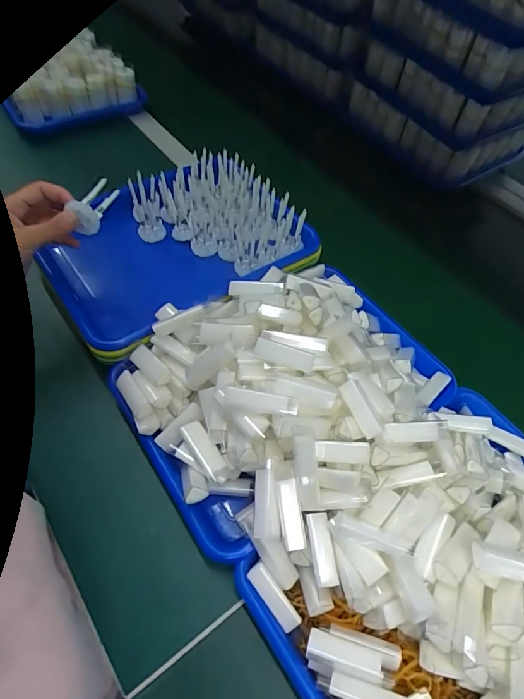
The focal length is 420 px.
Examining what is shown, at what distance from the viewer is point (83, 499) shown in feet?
1.40

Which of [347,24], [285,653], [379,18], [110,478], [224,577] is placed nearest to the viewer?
[285,653]

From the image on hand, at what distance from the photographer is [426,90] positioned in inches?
28.06

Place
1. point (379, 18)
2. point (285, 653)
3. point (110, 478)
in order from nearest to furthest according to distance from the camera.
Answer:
point (285, 653), point (110, 478), point (379, 18)

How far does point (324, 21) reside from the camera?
0.84m

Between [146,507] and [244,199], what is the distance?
16.66 inches

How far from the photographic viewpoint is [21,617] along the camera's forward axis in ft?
0.87

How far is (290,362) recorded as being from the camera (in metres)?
0.38

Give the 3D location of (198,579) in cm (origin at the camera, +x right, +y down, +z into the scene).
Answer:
(-5.8, 21.1, 38.2)

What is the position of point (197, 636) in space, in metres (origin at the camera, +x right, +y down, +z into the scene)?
(-0.055, 0.246, 0.357)

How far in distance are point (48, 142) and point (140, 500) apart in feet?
2.33

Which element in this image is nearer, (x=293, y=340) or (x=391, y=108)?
(x=293, y=340)

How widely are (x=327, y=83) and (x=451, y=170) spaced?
0.37 meters

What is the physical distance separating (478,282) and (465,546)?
91.8 centimetres

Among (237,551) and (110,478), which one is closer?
(237,551)

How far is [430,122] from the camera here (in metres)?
0.71

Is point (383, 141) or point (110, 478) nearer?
point (110, 478)

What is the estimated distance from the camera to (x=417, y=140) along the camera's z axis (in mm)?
762

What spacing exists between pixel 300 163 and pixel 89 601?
990mm

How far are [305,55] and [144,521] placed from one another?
1003 mm

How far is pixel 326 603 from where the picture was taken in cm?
33.8

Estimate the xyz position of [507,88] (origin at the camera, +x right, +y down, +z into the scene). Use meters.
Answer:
(0.372, -0.396, 0.631)

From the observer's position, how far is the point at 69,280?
1.737ft
